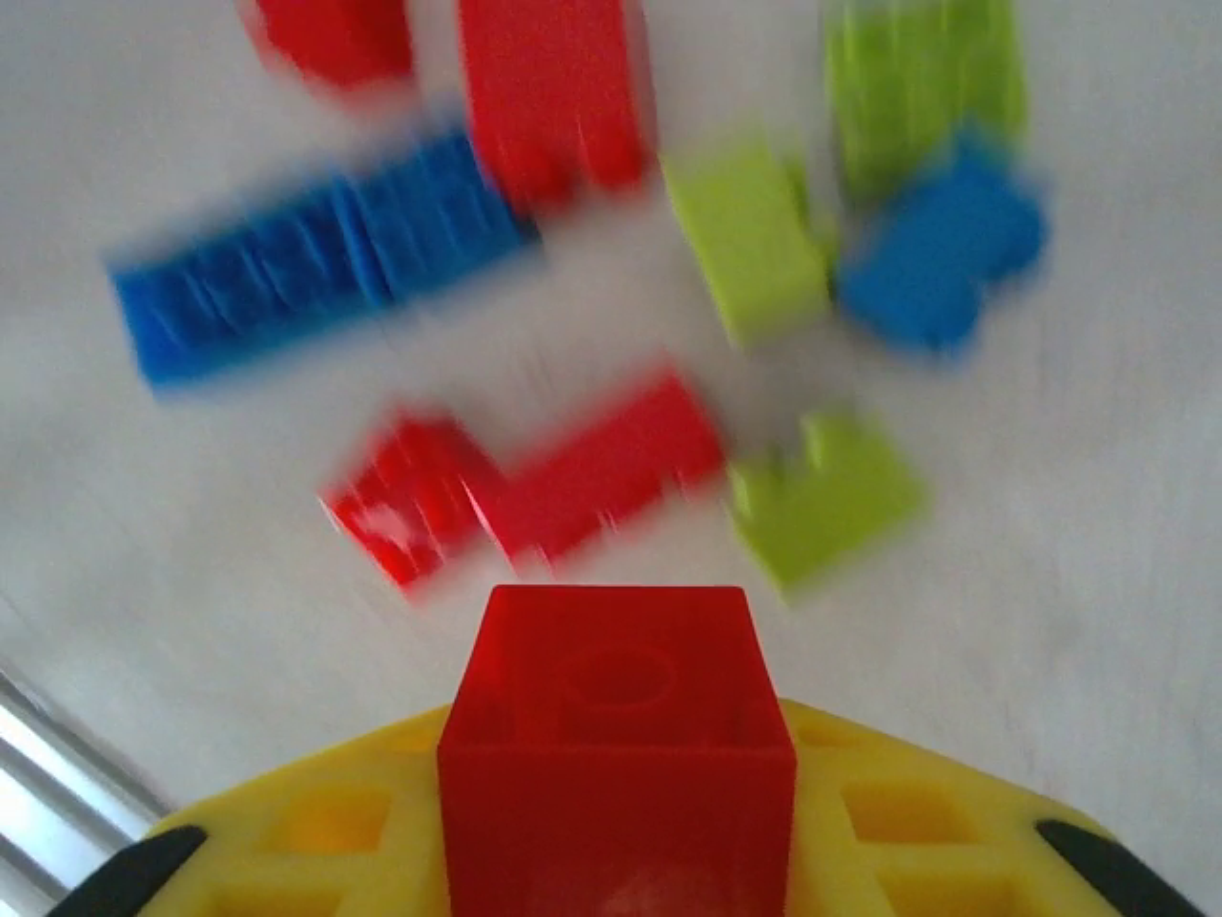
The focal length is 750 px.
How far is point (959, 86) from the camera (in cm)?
13.1
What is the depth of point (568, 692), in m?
0.073
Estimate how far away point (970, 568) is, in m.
0.157
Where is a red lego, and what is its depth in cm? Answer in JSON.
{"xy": [617, 763], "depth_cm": 6.2}
